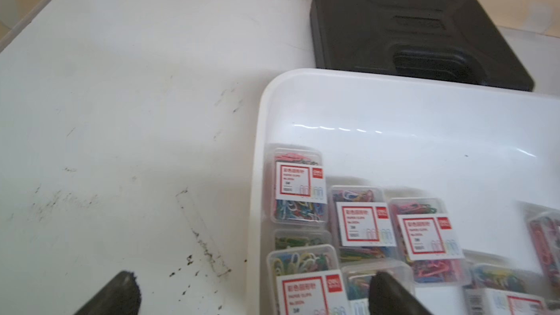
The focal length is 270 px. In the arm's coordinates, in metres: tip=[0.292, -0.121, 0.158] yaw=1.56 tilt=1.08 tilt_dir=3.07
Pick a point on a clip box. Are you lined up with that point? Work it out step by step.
Clip box: pixel (308, 302)
Going straight down, the gripper lands at: (232, 312)
Offset right in the picture: about 0.047 m
Offset up in the picture: about 0.003 m
Picture right, in the arm's axes = (cos(yaw), sin(yaw)) = (cos(1.56), sin(1.56)) = (0.011, 1.000)
Picture up, in the arm's axes = (-sin(yaw), cos(yaw)) = (-1.000, 0.011)
Move = offset right * picture right + offset up * picture up = 0.047 * (0.011, 1.000) + 0.003 * (-1.000, 0.011) = (-0.002, 0.047) m
New position = tip + move = (0.292, -0.121) + (-0.002, 0.047) = (0.290, -0.074) m
Length of the move = sqrt((-0.002)^2 + 0.047^2) = 0.047 m
Lined up (within 0.02 m)? 0.047 >= 0.02, so no
